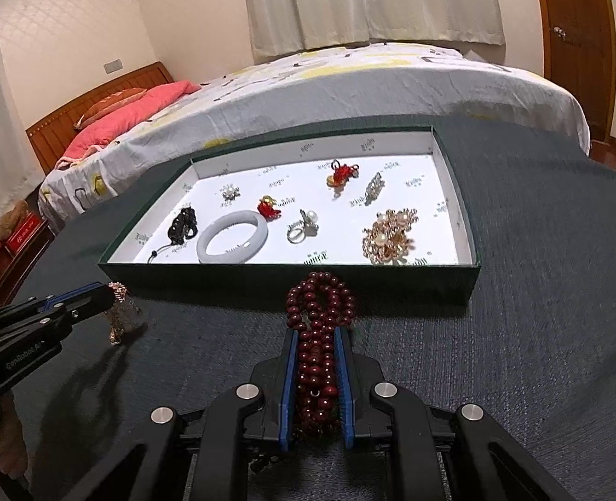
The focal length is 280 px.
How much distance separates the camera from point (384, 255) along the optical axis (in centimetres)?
18.8

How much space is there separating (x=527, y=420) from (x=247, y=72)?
1699 mm

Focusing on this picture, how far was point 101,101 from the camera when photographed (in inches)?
41.87

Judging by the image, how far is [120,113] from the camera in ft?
3.55

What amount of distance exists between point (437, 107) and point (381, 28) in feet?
4.74

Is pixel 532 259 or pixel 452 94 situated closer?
pixel 532 259

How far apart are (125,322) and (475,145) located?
0.43 m

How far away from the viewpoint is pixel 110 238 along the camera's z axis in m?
0.35

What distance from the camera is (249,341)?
17.1 centimetres

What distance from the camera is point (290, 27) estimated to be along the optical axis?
1437mm

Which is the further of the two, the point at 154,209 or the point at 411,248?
the point at 154,209

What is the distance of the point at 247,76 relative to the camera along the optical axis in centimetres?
110.0

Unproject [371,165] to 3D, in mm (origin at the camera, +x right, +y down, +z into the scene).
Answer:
(69, -95, 296)

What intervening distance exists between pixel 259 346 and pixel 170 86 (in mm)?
1775

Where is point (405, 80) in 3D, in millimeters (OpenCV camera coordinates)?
(178, -320, 434)

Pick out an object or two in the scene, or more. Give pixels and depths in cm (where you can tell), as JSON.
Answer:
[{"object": "dark red bead string", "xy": [320, 313]}, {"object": "dark table", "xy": [543, 327], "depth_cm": 12.1}]

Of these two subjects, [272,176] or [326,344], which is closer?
[326,344]

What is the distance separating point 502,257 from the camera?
6.58 inches
